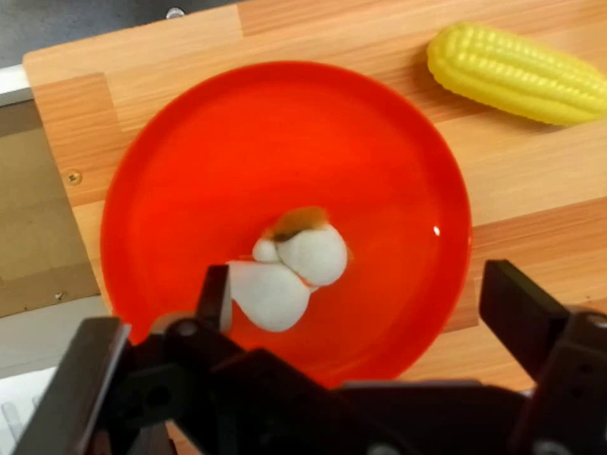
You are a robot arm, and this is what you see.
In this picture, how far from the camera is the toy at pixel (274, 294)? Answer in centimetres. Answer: roughly 23.8 centimetres
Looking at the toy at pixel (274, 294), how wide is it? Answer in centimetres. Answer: roughly 4.0 centimetres
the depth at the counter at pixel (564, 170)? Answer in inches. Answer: roughly 10.4 inches
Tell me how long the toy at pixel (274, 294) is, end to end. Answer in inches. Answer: roughly 2.6 inches
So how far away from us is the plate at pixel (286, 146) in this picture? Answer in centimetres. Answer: roughly 25.2 centimetres
